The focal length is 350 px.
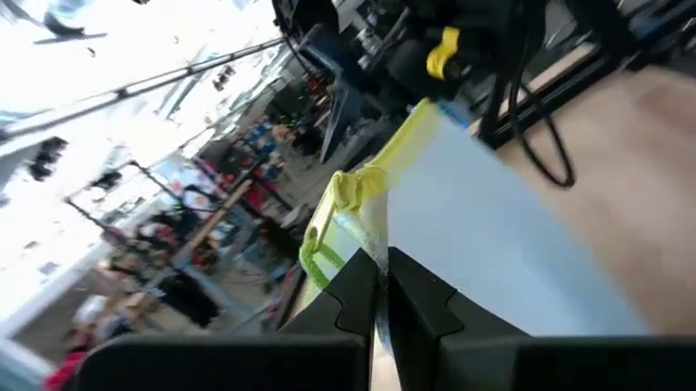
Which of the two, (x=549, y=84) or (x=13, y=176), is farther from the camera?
(x=13, y=176)

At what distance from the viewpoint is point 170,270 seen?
349.8cm

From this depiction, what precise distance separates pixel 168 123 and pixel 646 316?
477.5 cm

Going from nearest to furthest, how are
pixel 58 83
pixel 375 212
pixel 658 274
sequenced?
pixel 375 212 < pixel 658 274 < pixel 58 83

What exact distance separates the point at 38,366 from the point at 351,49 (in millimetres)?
4391

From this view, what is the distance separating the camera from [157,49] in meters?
3.913

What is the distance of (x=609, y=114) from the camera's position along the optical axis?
18.12 inches

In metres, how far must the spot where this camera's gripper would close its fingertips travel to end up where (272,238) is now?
3.594

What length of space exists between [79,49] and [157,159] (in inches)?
51.32

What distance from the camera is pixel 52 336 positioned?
3295mm

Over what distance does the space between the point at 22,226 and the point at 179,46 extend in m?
2.490

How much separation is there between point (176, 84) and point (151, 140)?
2.588ft

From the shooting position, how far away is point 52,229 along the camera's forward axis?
3.463m

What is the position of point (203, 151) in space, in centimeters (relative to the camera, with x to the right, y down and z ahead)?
(-178.2, -57.0, 427.1)

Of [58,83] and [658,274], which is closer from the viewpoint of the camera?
[658,274]

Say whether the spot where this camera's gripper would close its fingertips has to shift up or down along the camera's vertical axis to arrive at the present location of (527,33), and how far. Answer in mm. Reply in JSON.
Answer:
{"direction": "up", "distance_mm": 162}

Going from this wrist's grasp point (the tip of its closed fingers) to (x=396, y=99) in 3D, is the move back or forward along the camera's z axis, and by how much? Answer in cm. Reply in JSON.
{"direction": "forward", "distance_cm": 22.9}

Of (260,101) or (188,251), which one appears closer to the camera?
(188,251)

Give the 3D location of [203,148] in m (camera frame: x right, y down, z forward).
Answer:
(-1.794, -0.614, 4.299)

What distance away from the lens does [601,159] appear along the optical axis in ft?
1.344

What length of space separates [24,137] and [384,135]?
163.07 inches

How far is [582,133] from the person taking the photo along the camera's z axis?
0.474 m

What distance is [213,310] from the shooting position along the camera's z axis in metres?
3.693

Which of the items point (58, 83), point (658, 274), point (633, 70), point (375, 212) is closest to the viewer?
point (375, 212)

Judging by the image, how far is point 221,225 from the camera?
3728 mm

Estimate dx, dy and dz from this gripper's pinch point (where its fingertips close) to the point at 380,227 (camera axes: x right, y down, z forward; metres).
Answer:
(-0.001, -0.010, -0.006)

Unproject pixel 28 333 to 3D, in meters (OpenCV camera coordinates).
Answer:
(-3.005, 1.270, 3.259)
